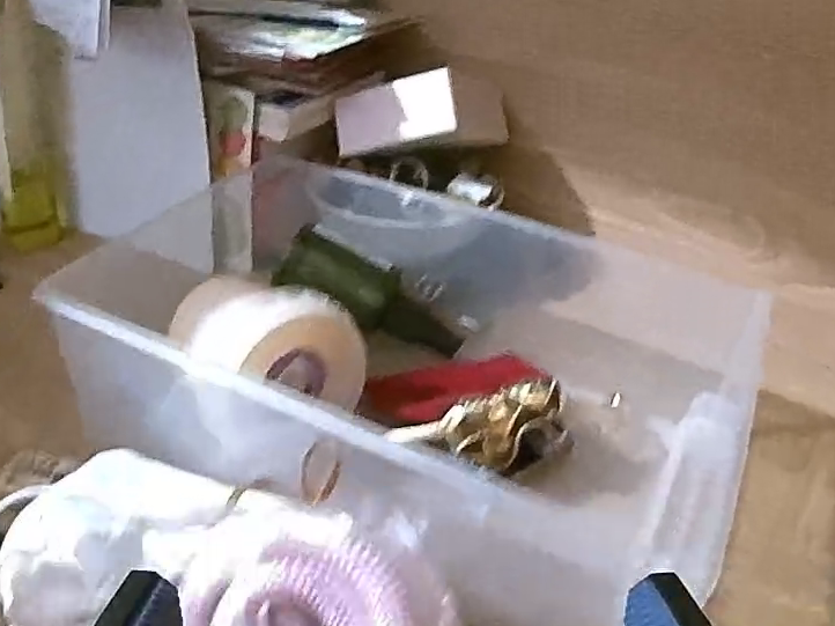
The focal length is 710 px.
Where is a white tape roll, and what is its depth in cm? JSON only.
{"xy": [273, 341], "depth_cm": 25.1}
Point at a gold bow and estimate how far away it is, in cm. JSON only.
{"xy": [510, 422], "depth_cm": 26.6}
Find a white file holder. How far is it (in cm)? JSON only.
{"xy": [134, 98], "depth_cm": 35.9}
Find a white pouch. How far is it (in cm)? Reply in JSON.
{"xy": [111, 527], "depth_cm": 19.9}
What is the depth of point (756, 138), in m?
0.330
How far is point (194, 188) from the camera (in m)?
0.377
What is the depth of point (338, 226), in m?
0.366
